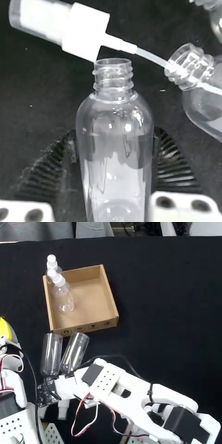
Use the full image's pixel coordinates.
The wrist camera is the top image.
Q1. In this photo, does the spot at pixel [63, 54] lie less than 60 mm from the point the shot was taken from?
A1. no

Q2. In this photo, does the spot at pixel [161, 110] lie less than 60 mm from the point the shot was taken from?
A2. no

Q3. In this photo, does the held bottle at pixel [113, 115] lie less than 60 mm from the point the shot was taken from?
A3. no

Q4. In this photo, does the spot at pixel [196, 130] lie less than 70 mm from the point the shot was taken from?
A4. no

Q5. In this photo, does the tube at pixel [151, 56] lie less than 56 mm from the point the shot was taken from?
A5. no

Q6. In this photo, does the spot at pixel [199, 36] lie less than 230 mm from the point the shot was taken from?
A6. yes

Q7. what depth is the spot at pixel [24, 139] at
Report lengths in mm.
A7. 138

